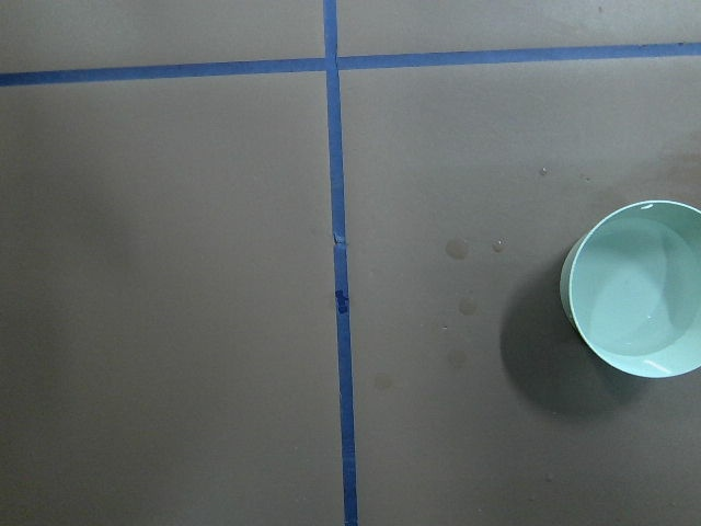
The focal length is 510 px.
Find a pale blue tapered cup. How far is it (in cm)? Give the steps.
Position in the image: (631, 274)
Opposite edges: (630, 205), (630, 373)
Size in pixels = 373 − 205 = 168 px
Real size ≈ 11.5 cm
Depth = focal length × real size / size in pixels = 510 × 11.5 / 168 = 34.9 cm
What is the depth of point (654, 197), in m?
0.380
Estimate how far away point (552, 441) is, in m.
0.381
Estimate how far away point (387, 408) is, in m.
0.381
